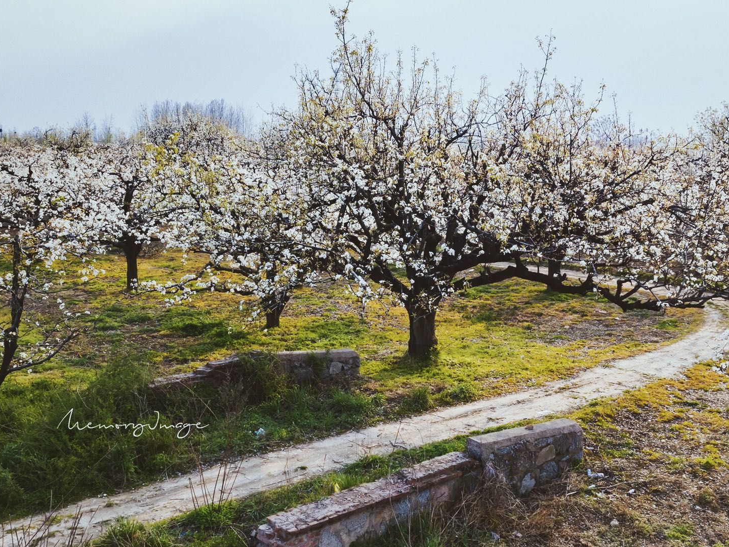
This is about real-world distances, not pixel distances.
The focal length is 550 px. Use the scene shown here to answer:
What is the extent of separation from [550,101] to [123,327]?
1276cm

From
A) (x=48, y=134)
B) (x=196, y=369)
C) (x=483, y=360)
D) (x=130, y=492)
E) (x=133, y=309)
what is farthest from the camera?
(x=48, y=134)

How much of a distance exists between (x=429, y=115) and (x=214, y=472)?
29.2 ft

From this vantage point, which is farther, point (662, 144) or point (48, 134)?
point (48, 134)

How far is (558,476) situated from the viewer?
8.15m

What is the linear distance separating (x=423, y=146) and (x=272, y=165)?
5970 mm

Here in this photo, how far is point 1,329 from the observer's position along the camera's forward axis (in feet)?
33.1

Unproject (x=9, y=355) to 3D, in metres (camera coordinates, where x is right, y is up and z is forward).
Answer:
(-6.21, -1.43, 9.98)

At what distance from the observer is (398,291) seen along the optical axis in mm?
12189

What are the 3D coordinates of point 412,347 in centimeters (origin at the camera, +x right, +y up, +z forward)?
(117, -177, 1321)

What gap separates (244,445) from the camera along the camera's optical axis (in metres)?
8.90

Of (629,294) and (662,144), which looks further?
(662,144)

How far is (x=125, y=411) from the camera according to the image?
359 inches

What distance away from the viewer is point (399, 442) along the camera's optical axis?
898 cm

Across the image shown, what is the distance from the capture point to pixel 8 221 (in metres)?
22.8

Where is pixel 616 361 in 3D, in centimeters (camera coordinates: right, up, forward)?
(634, -220, 1357)

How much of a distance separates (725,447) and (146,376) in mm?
9906

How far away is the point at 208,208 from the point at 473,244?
5.77 m

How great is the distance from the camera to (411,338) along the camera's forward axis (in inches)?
523

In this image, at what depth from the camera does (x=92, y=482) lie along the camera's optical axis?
25.9ft

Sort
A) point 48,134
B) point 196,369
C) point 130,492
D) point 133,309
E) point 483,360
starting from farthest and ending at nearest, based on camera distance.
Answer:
point 48,134 > point 133,309 > point 483,360 > point 196,369 > point 130,492

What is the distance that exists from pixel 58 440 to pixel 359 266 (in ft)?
18.9
